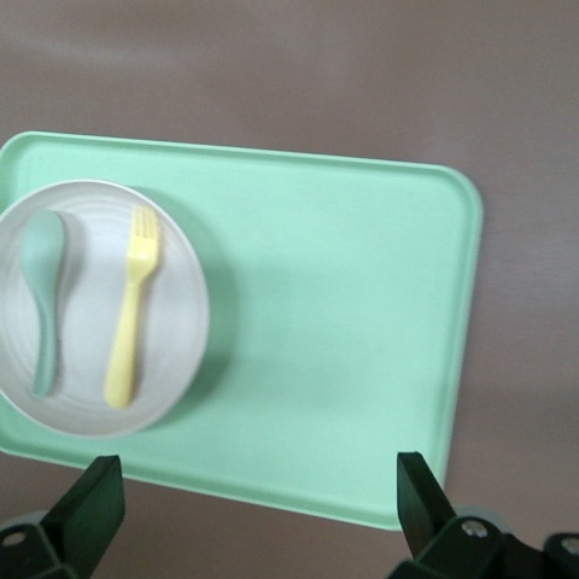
Suppose you stand behind the camera facing the same way. Which shoulder, left or right, is the plate at x=93, y=208 farther from?
A. left B. right
Answer: B.
When the plate at x=93, y=208 is dragged toward the photo's centre, which side of it trails, left or right?
A. right B. left
Answer: B.
